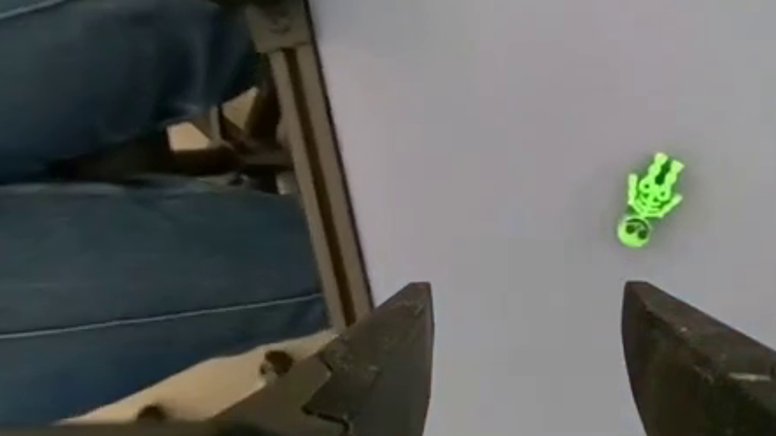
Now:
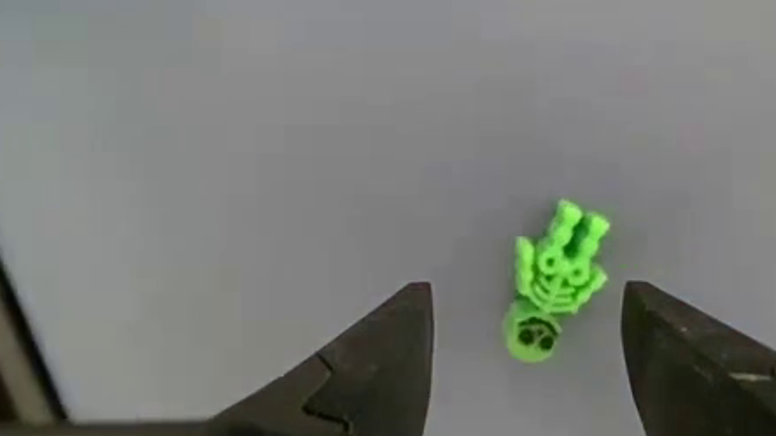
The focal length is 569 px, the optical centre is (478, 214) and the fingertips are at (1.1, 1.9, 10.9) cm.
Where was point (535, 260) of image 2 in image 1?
[637, 184]
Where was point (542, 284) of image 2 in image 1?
[641, 199]
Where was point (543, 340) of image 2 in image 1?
[640, 232]
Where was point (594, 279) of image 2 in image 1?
[673, 198]
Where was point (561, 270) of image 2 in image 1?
[653, 191]
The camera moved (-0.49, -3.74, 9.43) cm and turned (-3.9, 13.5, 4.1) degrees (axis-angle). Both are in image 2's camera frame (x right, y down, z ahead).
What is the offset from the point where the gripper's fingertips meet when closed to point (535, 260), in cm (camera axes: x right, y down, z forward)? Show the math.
Match in image 1: (637, 184)
Lens distortion: small
With the camera's turn undone = (637, 184) rotated by (3.9, -13.5, -4.1) degrees = (496, 140)
Shift in y = 140 − 260 = -120 px
Pixels from centre = 140 − 214 = -74 px
Depth = (focal length × move down − pixels from centre × move ahead) ÷ shift = (569 × (-3.74) − (-74) × 9.43) ÷ (-120) = (-2128.06 − (-697.82)) ÷ (-120) = -1430.24 ÷ (-120) = 11.9 cm
Right of the camera = (x − centre x) × depth ÷ focal length = (535 − 478) × 11.9 ÷ 569 = 1.2 cm
Down from the camera = (y − centre y) × depth ÷ focal length = (260 − 214) × 11.9 ÷ 569 = 1.0 cm
Offset = (right, down, depth) − fingertips = (1.2, 1.0, 11.9) − (1.1, 1.9, 10.9) = (0.1, -0.9, 1.0) cm
Is that point where the fingertips would close? maybe
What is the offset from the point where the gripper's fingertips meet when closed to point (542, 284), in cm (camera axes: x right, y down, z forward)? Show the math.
Match in image 1: (641, 199)
Lens distortion: small
With the camera's turn undone = (641, 199) rotated by (3.9, -13.5, -4.1) degrees = (500, 155)
Shift in y = 155 − 284 = -129 px
Pixels from centre = 155 − 214 = -59 px
Depth = (focal length × move down − pixels from centre × move ahead) ÷ shift = (569 × (-3.74) − (-59) × 9.43) ÷ (-129) = (-2128.06 − (-556.37)) ÷ (-129) = -1571.69 ÷ (-129) = 12.2 cm
Right of the camera = (x − centre x) × depth ÷ focal length = (542 − 478) × 12.2 ÷ 569 = 1.4 cm
Down from the camera = (y − centre y) × depth ÷ focal length = (284 − 214) × 12.2 ÷ 569 = 1.5 cm
Offset = (right, down, depth) − fingertips = (1.4, 1.5, 12.2) − (1.1, 1.9, 10.9) = (0.3, -0.4, 1.3) cm
Is that point where the fingertips would close? maybe
